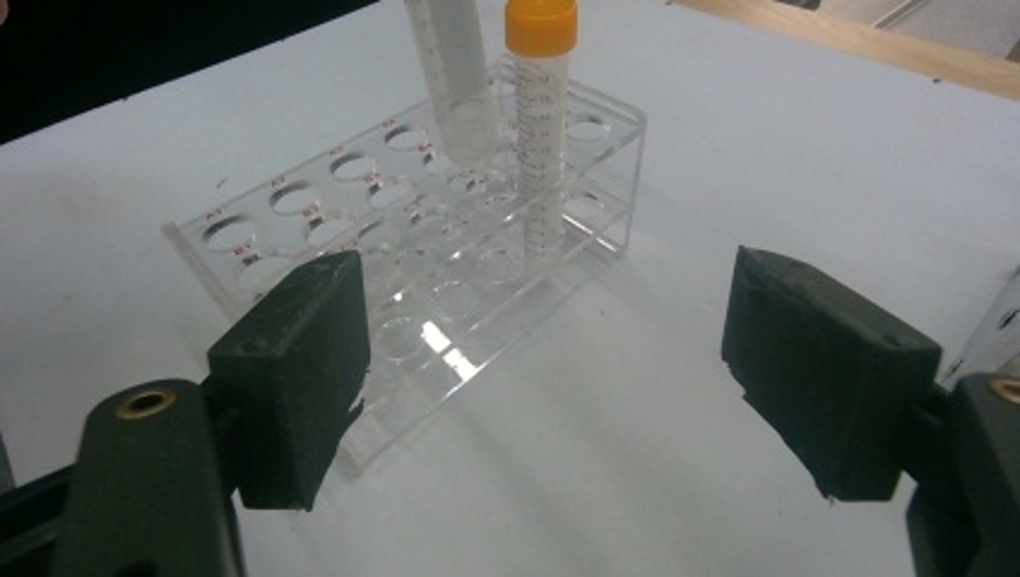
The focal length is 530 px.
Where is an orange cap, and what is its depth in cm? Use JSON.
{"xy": [532, 44], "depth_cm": 14.5}
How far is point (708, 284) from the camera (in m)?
0.232
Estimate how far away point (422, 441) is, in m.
0.194
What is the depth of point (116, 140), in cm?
34.2
